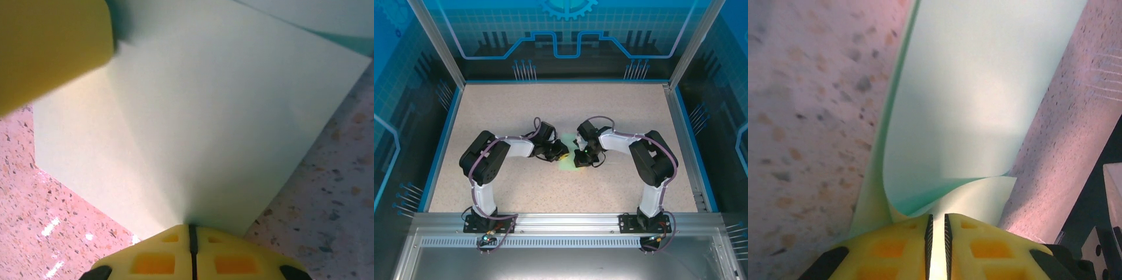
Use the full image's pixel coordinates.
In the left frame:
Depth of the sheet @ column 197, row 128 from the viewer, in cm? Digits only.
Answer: 7.3
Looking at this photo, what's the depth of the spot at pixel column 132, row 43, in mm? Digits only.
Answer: 71
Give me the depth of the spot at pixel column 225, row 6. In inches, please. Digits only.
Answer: 2.3
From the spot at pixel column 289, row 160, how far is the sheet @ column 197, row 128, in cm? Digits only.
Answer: 2.6
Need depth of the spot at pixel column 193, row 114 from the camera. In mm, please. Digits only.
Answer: 72
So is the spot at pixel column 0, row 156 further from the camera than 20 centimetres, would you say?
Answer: no
